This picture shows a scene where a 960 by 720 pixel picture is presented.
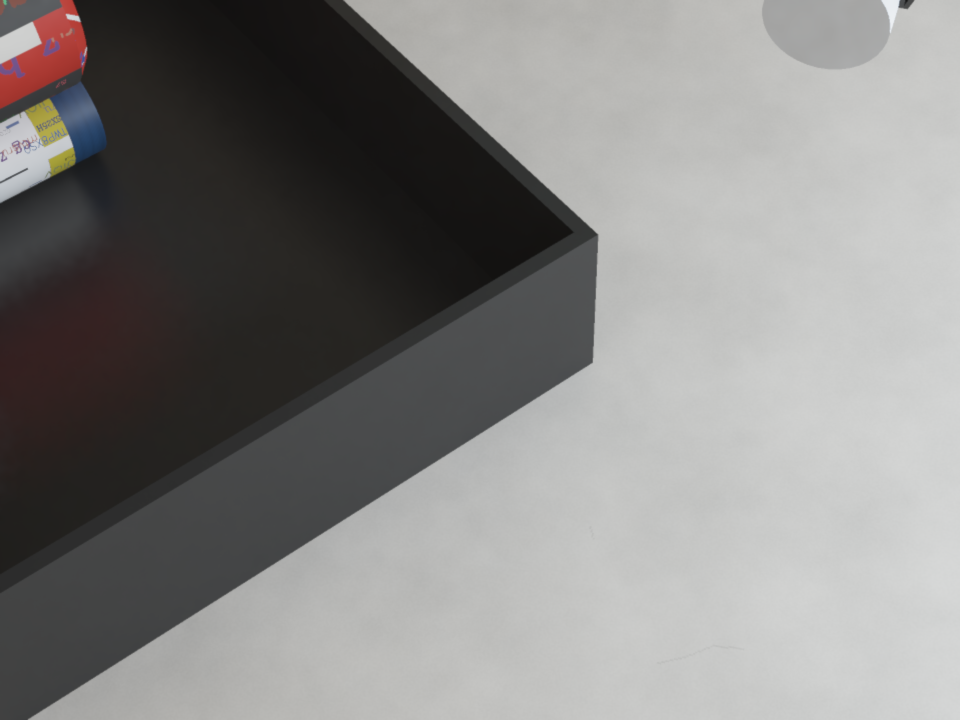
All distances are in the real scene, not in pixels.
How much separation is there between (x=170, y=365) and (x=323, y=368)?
0.197ft

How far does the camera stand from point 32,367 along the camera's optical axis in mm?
714

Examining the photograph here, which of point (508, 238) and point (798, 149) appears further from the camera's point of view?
point (798, 149)

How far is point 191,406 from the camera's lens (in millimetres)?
700

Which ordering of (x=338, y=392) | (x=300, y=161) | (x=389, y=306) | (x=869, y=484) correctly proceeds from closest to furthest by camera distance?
(x=338, y=392) < (x=869, y=484) < (x=389, y=306) < (x=300, y=161)

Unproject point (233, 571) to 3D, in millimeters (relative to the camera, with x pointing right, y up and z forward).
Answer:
(-87, -75, 645)

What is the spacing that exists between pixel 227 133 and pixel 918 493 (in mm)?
330

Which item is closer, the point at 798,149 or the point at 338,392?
the point at 338,392

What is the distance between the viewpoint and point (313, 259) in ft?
2.444

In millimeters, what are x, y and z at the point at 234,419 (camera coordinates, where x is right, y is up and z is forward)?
(-94, -23, 696)

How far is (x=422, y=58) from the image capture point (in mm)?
821

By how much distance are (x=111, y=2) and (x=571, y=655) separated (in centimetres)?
39.7

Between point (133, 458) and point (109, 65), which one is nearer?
point (133, 458)

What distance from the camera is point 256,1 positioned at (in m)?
0.796

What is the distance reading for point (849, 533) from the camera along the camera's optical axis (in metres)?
0.662

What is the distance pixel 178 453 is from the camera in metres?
0.687

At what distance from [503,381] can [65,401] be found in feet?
0.559

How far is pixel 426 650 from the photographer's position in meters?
0.637

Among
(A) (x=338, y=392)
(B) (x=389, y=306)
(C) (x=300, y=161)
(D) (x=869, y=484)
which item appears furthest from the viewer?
(C) (x=300, y=161)

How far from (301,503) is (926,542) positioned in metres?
0.225

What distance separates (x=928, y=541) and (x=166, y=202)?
0.339m

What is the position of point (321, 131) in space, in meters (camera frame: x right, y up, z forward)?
(-0.069, 0.099, 0.790)

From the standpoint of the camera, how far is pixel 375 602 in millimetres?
649
